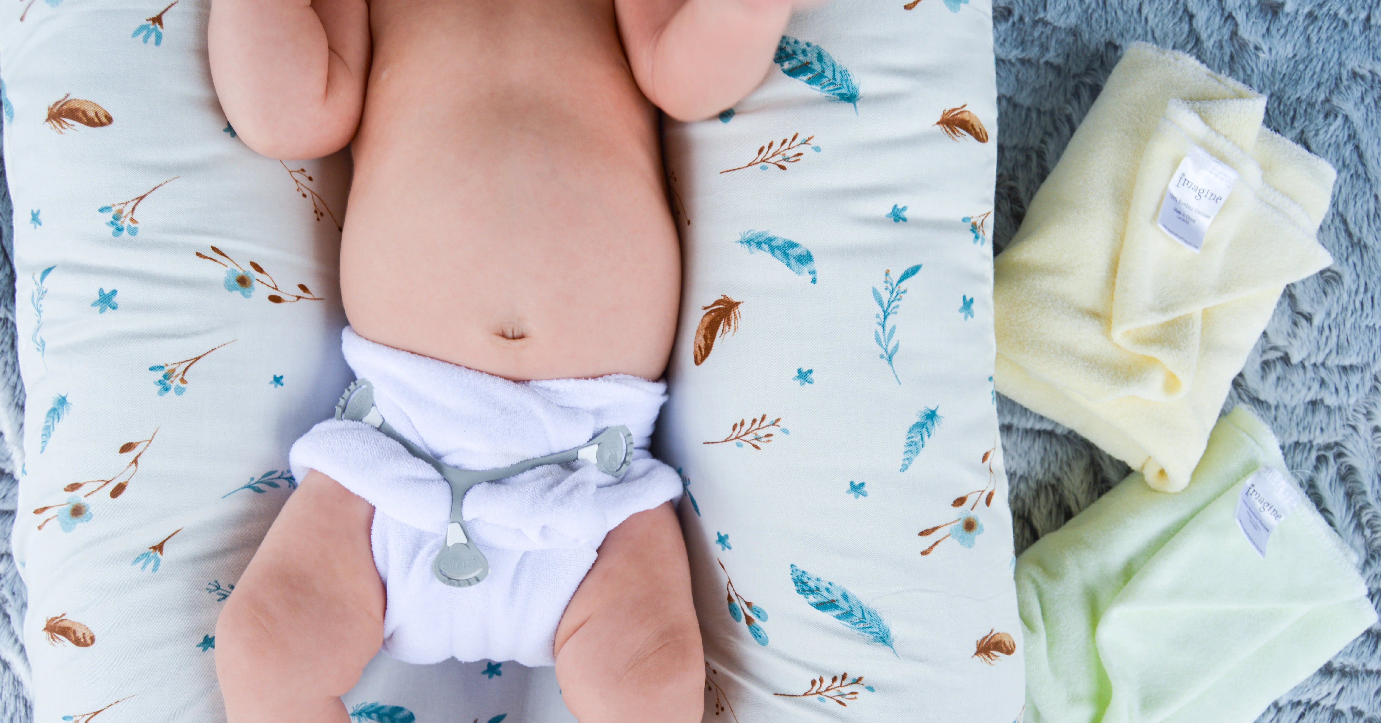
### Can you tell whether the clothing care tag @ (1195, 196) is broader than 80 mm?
no

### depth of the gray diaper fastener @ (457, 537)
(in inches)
17.4 in

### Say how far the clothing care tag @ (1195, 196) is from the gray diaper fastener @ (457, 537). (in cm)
41.3 cm

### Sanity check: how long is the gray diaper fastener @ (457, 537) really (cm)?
13.9 cm

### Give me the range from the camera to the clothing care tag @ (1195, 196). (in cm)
51.4 cm

